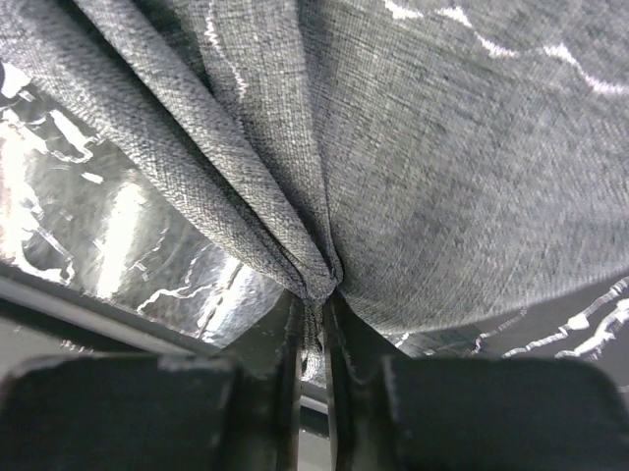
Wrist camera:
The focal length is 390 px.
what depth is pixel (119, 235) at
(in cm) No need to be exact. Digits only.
15

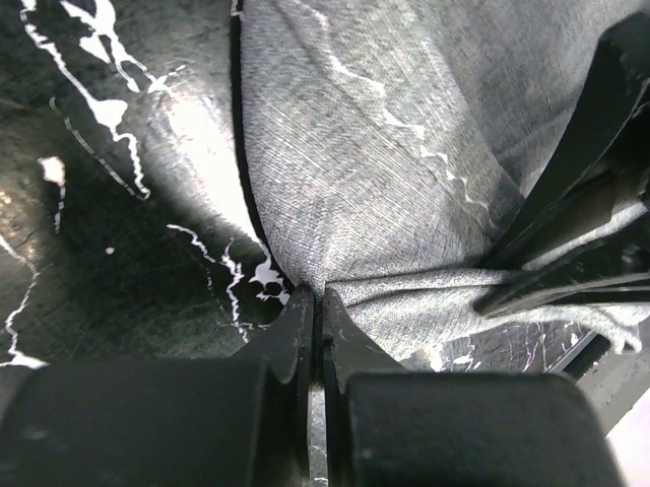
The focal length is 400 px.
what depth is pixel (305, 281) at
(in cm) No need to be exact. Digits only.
14

